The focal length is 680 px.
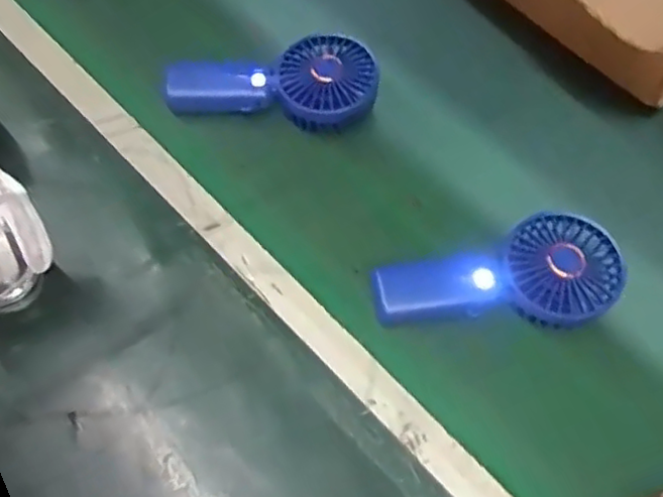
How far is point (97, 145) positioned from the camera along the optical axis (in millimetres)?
548

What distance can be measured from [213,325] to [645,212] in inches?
15.97

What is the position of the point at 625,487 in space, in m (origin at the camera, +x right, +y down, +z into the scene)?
(0.209, 0.171, 0.493)

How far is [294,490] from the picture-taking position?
0.46 metres

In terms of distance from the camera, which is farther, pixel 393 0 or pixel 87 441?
pixel 393 0

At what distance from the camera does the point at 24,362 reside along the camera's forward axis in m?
0.49

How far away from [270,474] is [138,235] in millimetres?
211

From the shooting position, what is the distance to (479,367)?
0.57 m

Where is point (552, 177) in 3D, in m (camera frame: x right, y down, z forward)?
(0.206, -0.066, 0.651)

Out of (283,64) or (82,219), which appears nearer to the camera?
(82,219)

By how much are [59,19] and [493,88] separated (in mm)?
426

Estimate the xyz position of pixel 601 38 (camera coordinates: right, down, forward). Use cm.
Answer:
(23.3, -18.1, 60.8)

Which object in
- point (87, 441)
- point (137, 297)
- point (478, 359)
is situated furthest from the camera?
point (478, 359)

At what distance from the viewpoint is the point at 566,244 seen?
51.7 cm

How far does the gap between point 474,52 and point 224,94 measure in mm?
268

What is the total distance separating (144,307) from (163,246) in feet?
0.17

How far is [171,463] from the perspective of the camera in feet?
1.50

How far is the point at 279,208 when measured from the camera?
623 millimetres

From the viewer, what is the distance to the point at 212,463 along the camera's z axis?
460 mm

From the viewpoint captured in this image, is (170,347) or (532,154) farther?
(532,154)

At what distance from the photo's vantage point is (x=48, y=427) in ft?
1.52

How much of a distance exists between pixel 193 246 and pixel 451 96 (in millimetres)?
318

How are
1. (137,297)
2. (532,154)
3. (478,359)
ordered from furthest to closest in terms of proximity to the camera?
(532,154) > (478,359) > (137,297)
